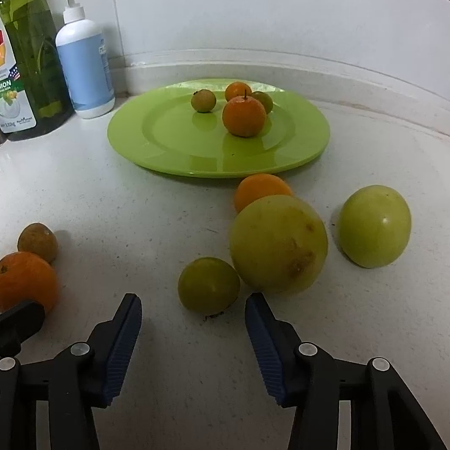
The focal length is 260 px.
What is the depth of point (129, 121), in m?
0.251
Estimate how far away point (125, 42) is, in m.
0.301
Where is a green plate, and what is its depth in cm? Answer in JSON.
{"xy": [147, 145], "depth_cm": 22.0}
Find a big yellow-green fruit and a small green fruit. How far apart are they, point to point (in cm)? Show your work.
Big yellow-green fruit: at (279, 245), depth ≈ 10.3 cm
Small green fruit: at (209, 285), depth ≈ 11.5 cm
Gap across the image ≈ 3.4 cm
Depth gap = 11.5 - 10.3 = 1.2 cm
Total distance = √(gap across the image² + depth gap²) = √(3.4² + 1.2²) = 3.6 cm
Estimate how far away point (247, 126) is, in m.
0.217
